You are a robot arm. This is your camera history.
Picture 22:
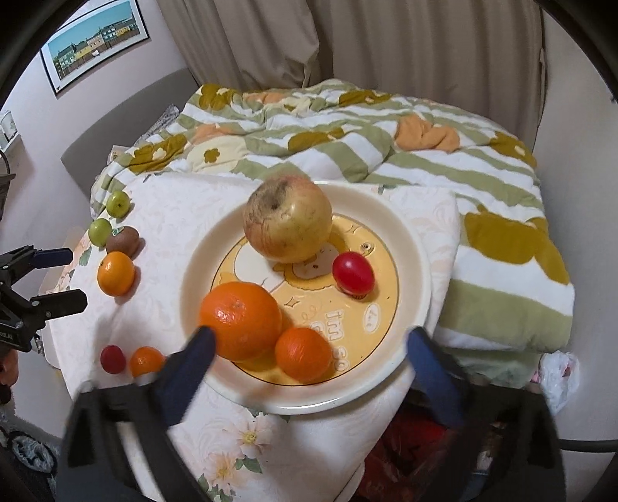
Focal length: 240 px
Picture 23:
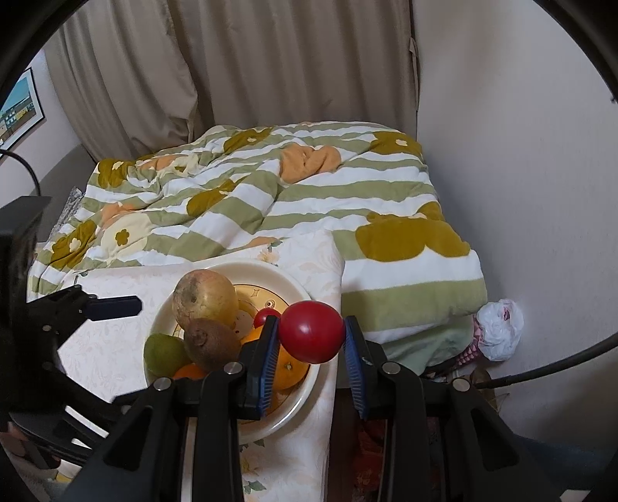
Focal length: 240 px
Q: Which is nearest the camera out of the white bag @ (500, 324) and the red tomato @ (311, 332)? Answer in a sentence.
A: The nearer to the camera, of the white bag @ (500, 324) and the red tomato @ (311, 332), is the red tomato.
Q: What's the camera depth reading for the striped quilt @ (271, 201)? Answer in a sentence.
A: The distance between the lens and the striped quilt @ (271, 201) is 677 mm.
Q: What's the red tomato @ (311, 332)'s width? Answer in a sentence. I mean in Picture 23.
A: A grasp on the red tomato @ (311, 332) requires a jaw opening of about 30 mm.
